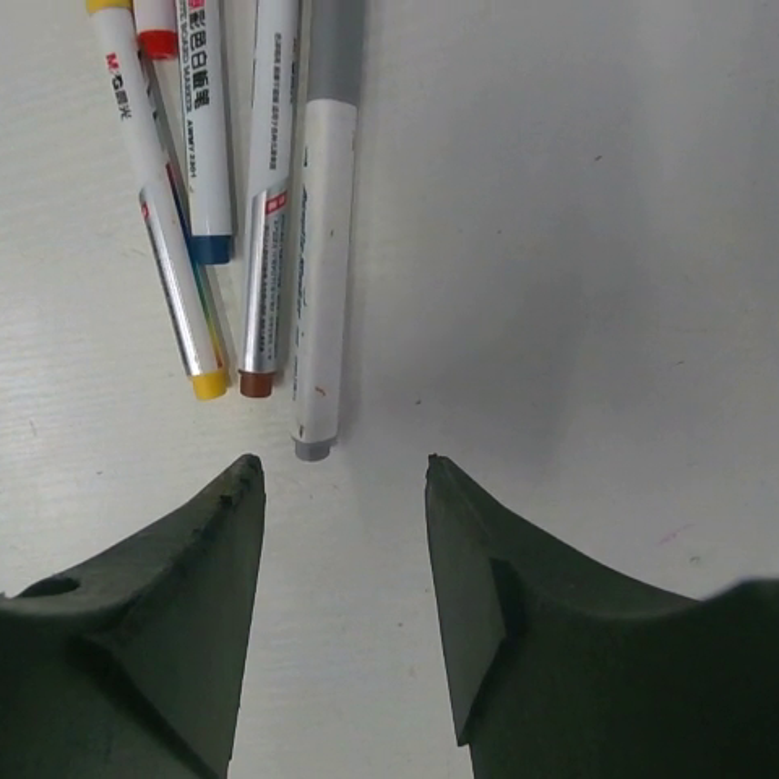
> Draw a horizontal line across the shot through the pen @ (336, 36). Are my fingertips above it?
no
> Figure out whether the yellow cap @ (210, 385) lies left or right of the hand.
left
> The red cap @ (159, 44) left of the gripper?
yes
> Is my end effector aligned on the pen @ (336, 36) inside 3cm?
no
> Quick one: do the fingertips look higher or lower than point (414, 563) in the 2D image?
higher
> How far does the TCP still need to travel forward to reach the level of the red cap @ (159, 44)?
82mm
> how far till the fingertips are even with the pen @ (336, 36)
75mm
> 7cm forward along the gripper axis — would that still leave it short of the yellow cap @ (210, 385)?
no
